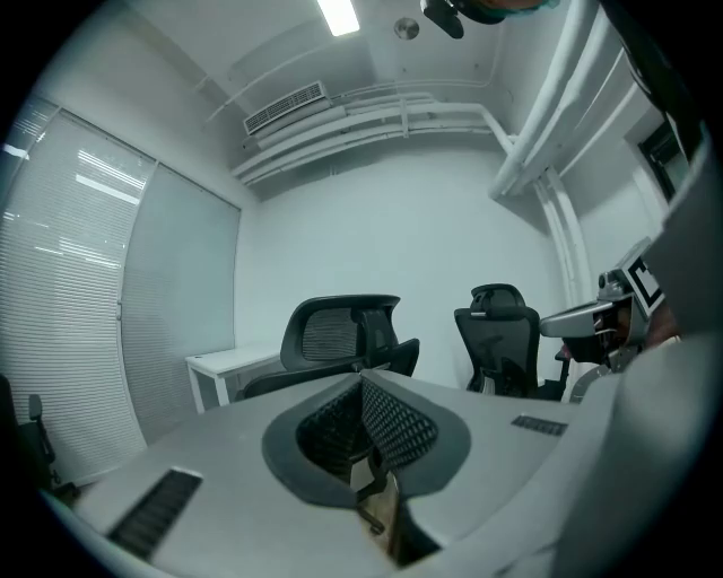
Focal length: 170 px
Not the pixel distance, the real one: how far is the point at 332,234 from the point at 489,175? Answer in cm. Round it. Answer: About 179 cm.
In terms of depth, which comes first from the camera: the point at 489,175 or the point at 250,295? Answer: The point at 489,175.
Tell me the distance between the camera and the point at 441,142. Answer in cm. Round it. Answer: About 151 cm.
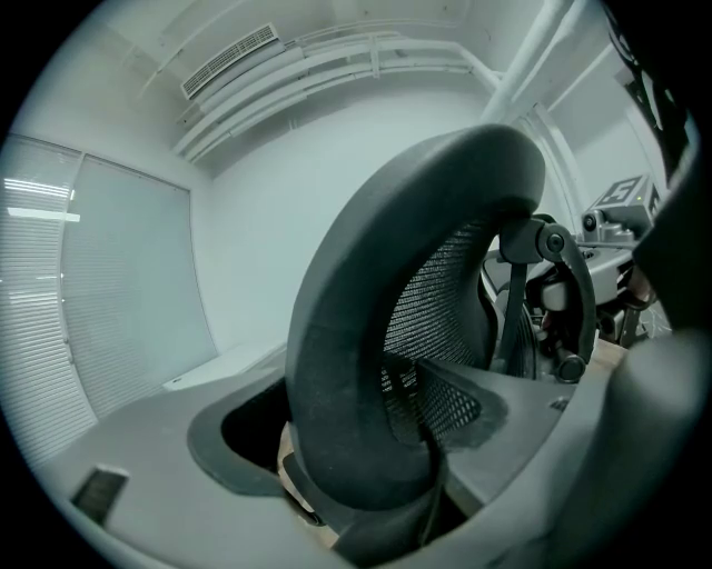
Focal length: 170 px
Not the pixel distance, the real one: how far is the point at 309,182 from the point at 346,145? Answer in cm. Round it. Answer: About 46 cm.
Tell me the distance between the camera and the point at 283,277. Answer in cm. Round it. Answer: About 131 cm.
